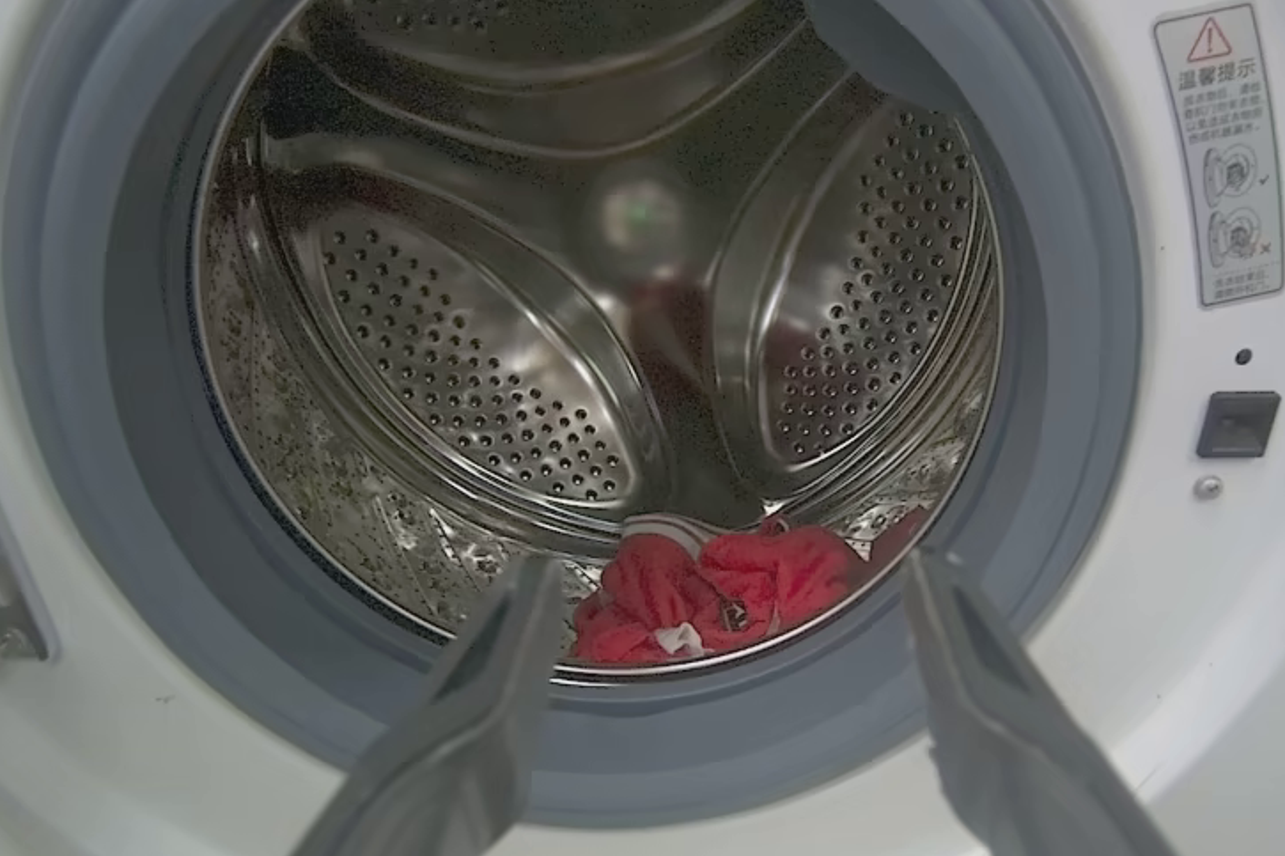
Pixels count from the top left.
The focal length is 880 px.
How long does the sticker measure from end to end?
A) 8 cm
B) 15 cm
A
distance from camera to the sticker?
A) 6 cm
B) 24 cm
C) 3 cm
D) 12 cm
B
Compared to 6 cm, is the sticker wider?
A) No
B) Yes
A
